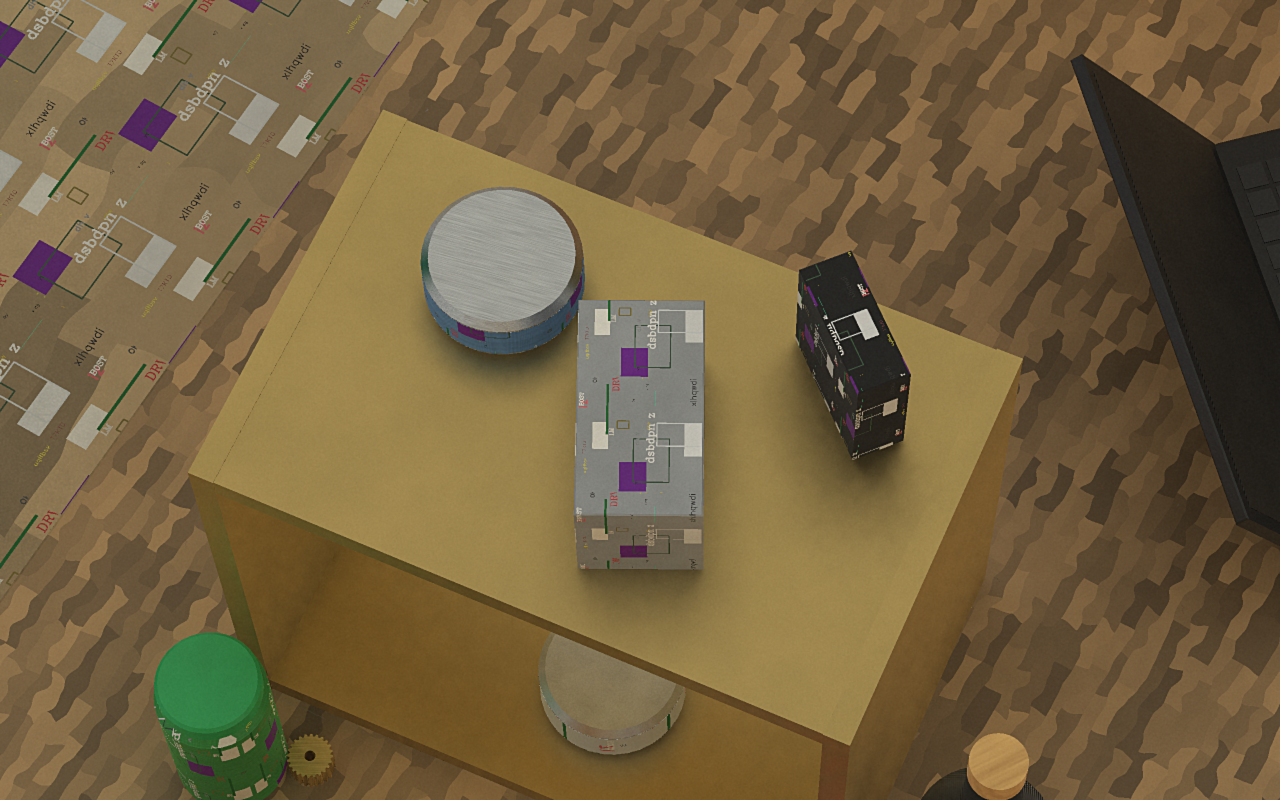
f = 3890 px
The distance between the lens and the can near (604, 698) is 2.2 m.
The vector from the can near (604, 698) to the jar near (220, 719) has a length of 0.2 m.
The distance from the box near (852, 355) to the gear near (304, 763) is 0.5 m.
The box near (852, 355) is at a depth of 1.9 m.
